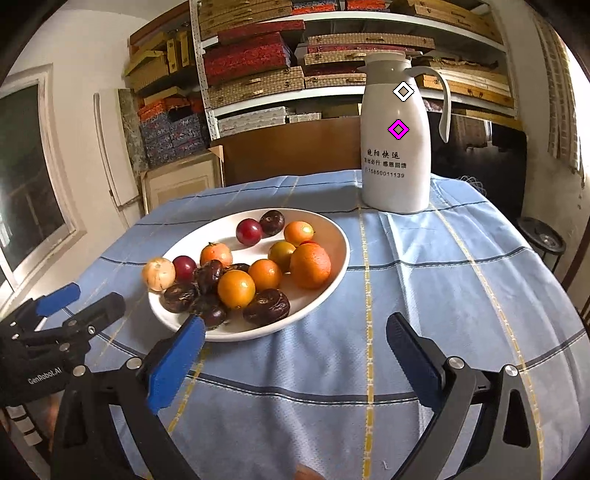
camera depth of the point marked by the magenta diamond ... 31.0 cm
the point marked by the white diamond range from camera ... 27.6 cm
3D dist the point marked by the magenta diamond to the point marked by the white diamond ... 7.3 cm
